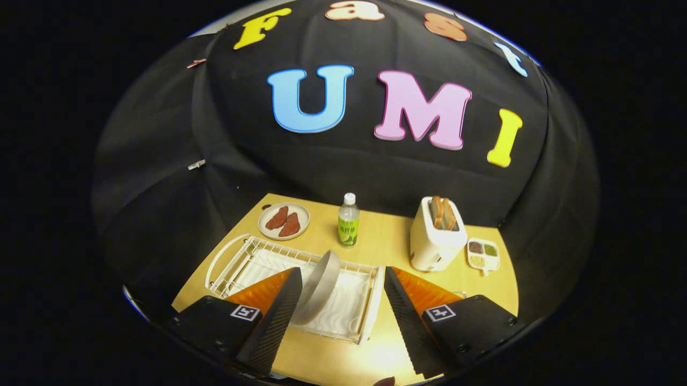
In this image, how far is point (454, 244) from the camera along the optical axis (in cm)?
37.0

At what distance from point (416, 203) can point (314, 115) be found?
59.2cm

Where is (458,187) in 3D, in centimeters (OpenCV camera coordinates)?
(47.9, -6.4, 66.2)

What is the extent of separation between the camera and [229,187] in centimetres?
81.9

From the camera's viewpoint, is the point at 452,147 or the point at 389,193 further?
the point at 389,193

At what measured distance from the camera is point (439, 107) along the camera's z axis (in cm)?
47.4

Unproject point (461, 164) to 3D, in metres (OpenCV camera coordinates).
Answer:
(0.459, -0.167, 0.597)

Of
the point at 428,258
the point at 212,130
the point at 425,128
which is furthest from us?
the point at 212,130

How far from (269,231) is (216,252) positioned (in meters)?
0.233

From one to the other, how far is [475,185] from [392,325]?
710 mm

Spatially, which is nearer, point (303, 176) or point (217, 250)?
point (217, 250)

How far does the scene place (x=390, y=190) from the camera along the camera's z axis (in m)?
0.717

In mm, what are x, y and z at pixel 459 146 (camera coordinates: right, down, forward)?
(430, -237, 553)

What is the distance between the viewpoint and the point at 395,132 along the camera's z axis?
56.6 centimetres

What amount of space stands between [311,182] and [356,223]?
0.362 m

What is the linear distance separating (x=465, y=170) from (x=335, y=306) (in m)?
0.728

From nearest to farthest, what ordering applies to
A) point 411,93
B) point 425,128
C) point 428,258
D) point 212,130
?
point 428,258
point 411,93
point 425,128
point 212,130

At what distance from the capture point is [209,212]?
0.765 metres

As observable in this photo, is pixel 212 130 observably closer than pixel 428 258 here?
No

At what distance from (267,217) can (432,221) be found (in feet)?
1.881

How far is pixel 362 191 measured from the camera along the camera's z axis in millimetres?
742

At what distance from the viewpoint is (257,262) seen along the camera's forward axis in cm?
44.6

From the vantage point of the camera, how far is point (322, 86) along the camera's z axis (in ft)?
1.595
